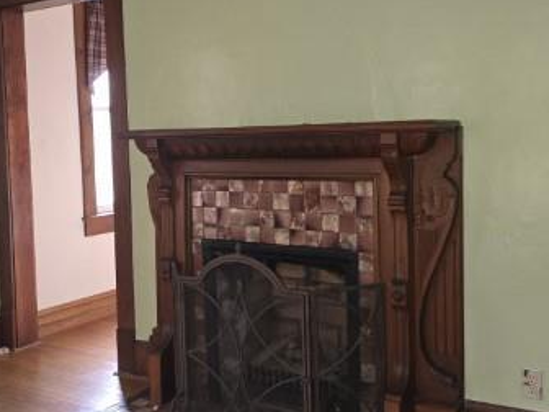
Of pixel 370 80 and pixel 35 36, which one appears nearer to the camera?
pixel 370 80

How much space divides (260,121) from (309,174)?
1.25 feet

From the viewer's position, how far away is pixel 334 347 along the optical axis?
9.57 ft

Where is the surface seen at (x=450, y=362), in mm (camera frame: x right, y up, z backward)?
(684, -610, -2838)

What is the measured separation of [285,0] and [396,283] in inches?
50.7

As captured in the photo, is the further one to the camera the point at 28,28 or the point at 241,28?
the point at 28,28

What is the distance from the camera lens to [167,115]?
11.3 ft

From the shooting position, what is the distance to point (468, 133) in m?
2.72

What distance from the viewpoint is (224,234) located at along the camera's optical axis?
323cm

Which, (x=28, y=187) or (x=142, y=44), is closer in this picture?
(x=142, y=44)

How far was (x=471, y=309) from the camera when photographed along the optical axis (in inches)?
110

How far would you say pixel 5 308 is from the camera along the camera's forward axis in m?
4.16

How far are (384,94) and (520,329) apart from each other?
3.39 feet

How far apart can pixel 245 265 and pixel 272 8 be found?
113 cm

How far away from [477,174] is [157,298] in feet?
5.34

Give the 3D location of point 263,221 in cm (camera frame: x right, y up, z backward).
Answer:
(-5, -7, -312)

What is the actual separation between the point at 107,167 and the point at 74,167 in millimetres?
451

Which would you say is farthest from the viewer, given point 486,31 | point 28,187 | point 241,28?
point 28,187

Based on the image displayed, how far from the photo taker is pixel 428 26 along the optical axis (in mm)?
2755

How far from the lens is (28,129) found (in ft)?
14.0

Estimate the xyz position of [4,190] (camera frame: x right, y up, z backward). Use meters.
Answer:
(-1.61, 0.09, -4.10)

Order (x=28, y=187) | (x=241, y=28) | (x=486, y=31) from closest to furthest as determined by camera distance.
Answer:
1. (x=486, y=31)
2. (x=241, y=28)
3. (x=28, y=187)

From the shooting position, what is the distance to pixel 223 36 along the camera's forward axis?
3.23 metres
